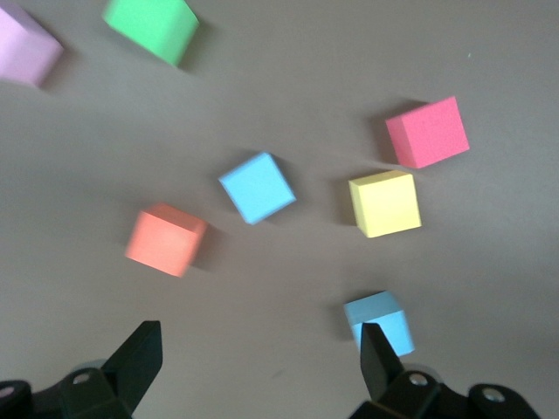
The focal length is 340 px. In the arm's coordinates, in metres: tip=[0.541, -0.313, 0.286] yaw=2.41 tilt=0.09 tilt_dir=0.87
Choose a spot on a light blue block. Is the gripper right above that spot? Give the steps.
Light blue block: at (258, 191)
Spot straight below the gripper: (273, 222)
Gap right in the image ≈ -0.015 m
Gap up in the image ≈ 0.048 m
Image right, in the arm's axes = (cos(yaw), sin(yaw)) = (cos(2.41), sin(2.41)) = (-0.744, 0.668)
Image up, in the arm's axes = (-sin(yaw), cos(yaw)) = (-0.668, -0.744)
Move = gap right * image right + gap up * image up = -0.015 * (-0.744, 0.668) + 0.048 * (-0.668, -0.744) = (-0.021, -0.046) m
New position = tip + move = (0.541, -0.313) + (-0.021, -0.046) = (0.520, -0.359) m
Distance to move = sqrt((-0.021)^2 + (-0.046)^2) = 0.051 m
Lined up (within 0.02 m)? 0.051 >= 0.02, so no
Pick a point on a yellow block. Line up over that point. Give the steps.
Yellow block: at (383, 196)
Spot straight below the gripper: (273, 222)
Gap right in the image ≈ 0.125 m
Gap up in the image ≈ 0.039 m
Image right, in the arm's axes = (cos(yaw), sin(yaw)) = (cos(2.41), sin(2.41)) = (-0.744, 0.668)
Image up, in the arm's axes = (-sin(yaw), cos(yaw)) = (-0.668, -0.744)
Move = gap right * image right + gap up * image up = 0.125 * (-0.744, 0.668) + 0.039 * (-0.668, -0.744) = (-0.119, 0.054) m
New position = tip + move = (0.541, -0.313) + (-0.119, 0.054) = (0.422, -0.259) m
Distance to move = sqrt((-0.119)^2 + 0.054^2) = 0.131 m
Lined up before the move (within 0.02 m)? 0.131 >= 0.02, so no
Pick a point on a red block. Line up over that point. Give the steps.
Red block: at (168, 235)
Spot straight below the gripper: (273, 222)
Gap right in the image ≈ -0.122 m
Gap up in the image ≈ -0.001 m
Image right, in the arm's axes = (cos(yaw), sin(yaw)) = (cos(2.41), sin(2.41)) = (-0.744, 0.668)
Image up, in the arm's axes = (-sin(yaw), cos(yaw)) = (-0.668, -0.744)
Move = gap right * image right + gap up * image up = -0.122 * (-0.744, 0.668) + (-0.001) * (-0.668, -0.744) = (0.091, -0.081) m
New position = tip + move = (0.541, -0.313) + (0.091, -0.081) = (0.632, -0.394) m
Distance to move = sqrt(0.091^2 + (-0.081)^2) = 0.122 m
Lined up before the move (within 0.02 m)? 0.122 >= 0.02, so no
